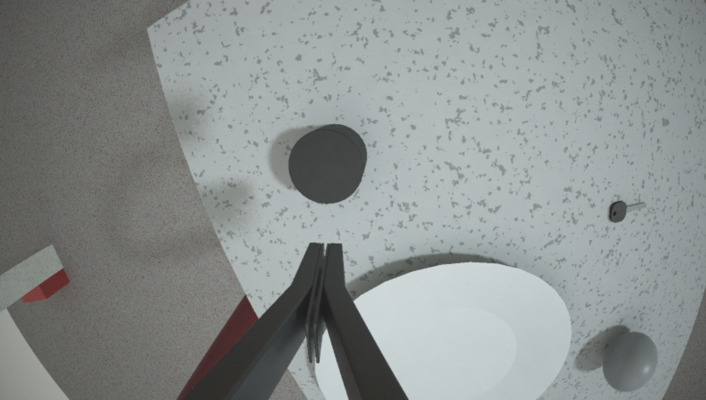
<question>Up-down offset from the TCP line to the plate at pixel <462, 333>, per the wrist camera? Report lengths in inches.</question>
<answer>down: 5.5</answer>
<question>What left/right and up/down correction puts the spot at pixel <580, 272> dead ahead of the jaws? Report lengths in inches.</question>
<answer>right: 8.3 / down: 3.2</answer>
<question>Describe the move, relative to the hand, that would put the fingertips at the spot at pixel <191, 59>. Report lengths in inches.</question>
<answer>left: 4.6 / up: 3.5 / forward: 5.2</answer>
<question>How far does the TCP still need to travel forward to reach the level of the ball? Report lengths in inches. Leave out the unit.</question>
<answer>1.5</answer>
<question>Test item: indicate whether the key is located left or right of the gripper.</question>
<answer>right</answer>
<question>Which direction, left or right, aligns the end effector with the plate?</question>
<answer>right</answer>
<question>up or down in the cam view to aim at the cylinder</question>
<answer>up</answer>
